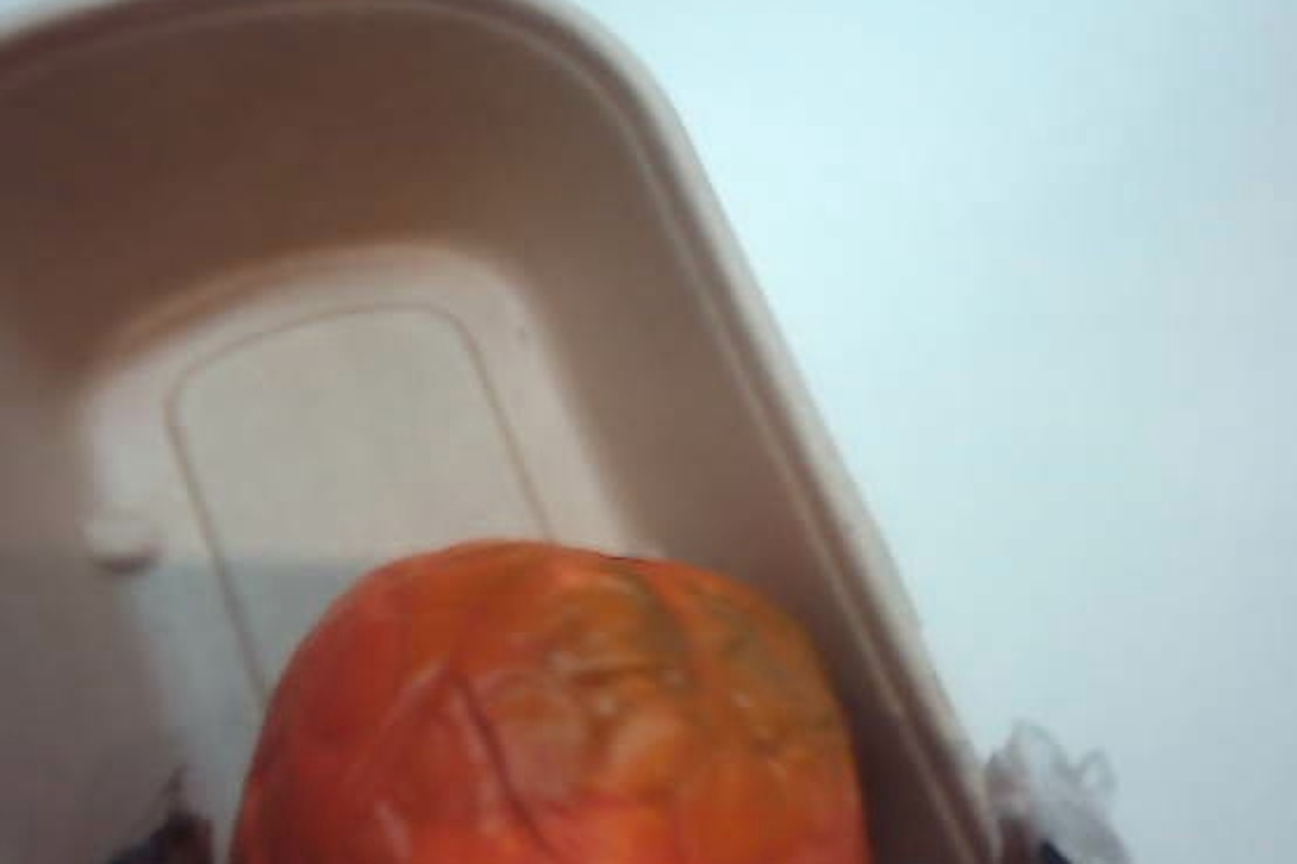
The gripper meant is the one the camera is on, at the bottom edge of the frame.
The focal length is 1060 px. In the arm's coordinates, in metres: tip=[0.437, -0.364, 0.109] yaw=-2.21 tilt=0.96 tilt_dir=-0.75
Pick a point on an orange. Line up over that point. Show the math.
Orange: pixel (551, 766)
Where the gripper would land: (590, 854)
Gap right in the image ≈ -0.005 m
Gap up in the image ≈ 0.006 m
Image right, in the arm's axes = (cos(yaw), sin(yaw)) = (cos(-2.21), sin(-2.21)) = (-0.597, -0.803)
Image up, in the arm's axes = (-sin(yaw), cos(yaw)) = (0.803, -0.597)
Move = gap right * image right + gap up * image up = -0.005 * (-0.597, -0.803) + 0.006 * (0.803, -0.597) = (0.008, 0.000) m
Target = tip + move = (0.437, -0.364) + (0.008, 0.000) = (0.445, -0.364) m
Length of the move = sqrt(0.008^2 + 0.000^2) = 0.008 m
Lined up to begin with (within 0.02 m)? 0.008 < 0.02, so yes
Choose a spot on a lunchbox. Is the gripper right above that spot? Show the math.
Lunchbox: pixel (792, 450)
Where the gripper would land: (590, 854)
Gap right in the image ≈ 0.026 m
Gap up in the image ≈ 0.053 m
Image right, in the arm's axes = (cos(yaw), sin(yaw)) = (cos(-2.21), sin(-2.21)) = (-0.597, -0.803)
Image up, in the arm's axes = (-sin(yaw), cos(yaw)) = (0.803, -0.597)
Move = gap right * image right + gap up * image up = 0.026 * (-0.597, -0.803) + 0.053 * (0.803, -0.597) = (0.027, -0.053) m
Target = tip + move = (0.437, -0.364) + (0.027, -0.053) = (0.464, -0.417) m
Length of the move = sqrt(0.027^2 + (-0.053)^2) = 0.059 m
Lined up (within 0.02 m)? 0.059 >= 0.02, so no
